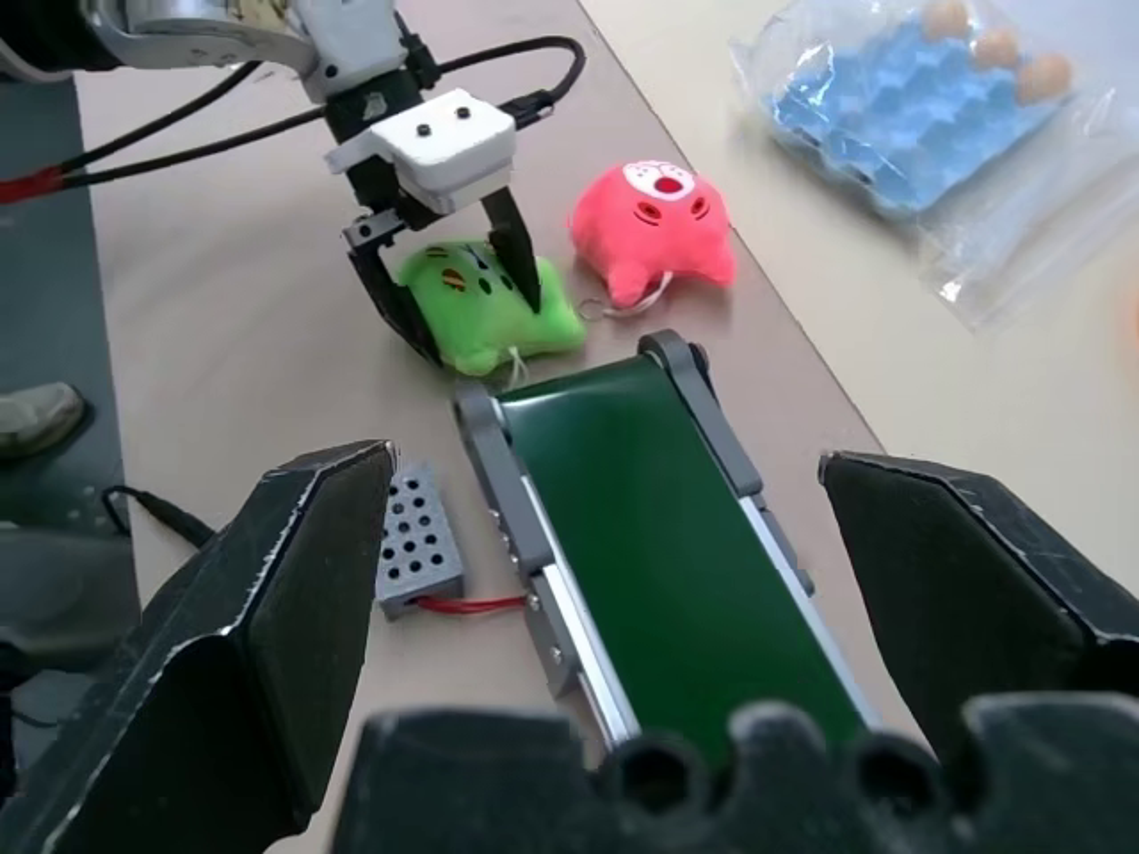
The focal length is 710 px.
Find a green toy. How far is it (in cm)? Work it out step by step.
Pixel: (481, 321)
Edge pixels: (462, 242), (516, 354)
Size in the image = sqrt((516 - 462)**2 + (354 - 242)**2) = 124 px
True size ~ 6.5 cm
Depth = focal length * true size / size in the image = 710 * 6.5 / 124 = 37.2 cm
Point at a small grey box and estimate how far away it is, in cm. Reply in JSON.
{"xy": [420, 564], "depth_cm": 30.6}
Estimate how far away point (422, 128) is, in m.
0.284
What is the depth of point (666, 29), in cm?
59.2
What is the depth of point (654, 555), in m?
0.278
